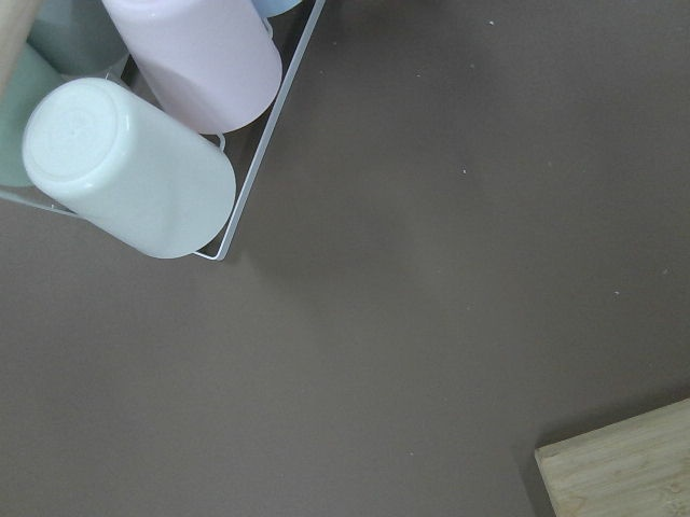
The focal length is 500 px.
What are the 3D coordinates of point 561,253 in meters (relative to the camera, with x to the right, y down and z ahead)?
(0.151, -0.005, 0.352)

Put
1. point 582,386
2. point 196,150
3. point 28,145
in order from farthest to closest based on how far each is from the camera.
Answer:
1. point 582,386
2. point 196,150
3. point 28,145

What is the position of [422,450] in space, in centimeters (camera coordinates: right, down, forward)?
(5.4, 13.3, 35.2)

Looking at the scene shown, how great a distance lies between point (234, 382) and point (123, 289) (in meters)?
0.110

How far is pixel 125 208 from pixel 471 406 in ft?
0.845

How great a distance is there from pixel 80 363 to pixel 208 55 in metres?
0.258

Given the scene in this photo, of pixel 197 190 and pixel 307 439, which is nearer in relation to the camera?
pixel 197 190

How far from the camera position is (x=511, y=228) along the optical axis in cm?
35.6

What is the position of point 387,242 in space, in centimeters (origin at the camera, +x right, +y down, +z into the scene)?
(3.0, -1.3, 36.2)

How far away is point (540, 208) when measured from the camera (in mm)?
355

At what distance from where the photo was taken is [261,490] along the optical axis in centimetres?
36.0

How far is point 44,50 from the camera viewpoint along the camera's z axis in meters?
0.274

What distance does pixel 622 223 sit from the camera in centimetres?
34.9

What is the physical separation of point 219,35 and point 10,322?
288 mm

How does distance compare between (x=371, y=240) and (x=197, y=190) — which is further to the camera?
(x=371, y=240)

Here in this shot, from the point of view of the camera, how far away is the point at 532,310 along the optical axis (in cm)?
35.2

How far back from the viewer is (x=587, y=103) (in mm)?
356

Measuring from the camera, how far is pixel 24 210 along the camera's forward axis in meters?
0.386

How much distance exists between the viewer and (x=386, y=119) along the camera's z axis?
1.204 ft

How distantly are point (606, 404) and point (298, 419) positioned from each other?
0.703 feet

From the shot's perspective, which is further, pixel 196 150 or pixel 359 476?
pixel 359 476

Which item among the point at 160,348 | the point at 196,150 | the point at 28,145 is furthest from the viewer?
the point at 160,348

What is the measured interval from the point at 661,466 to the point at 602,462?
37 mm
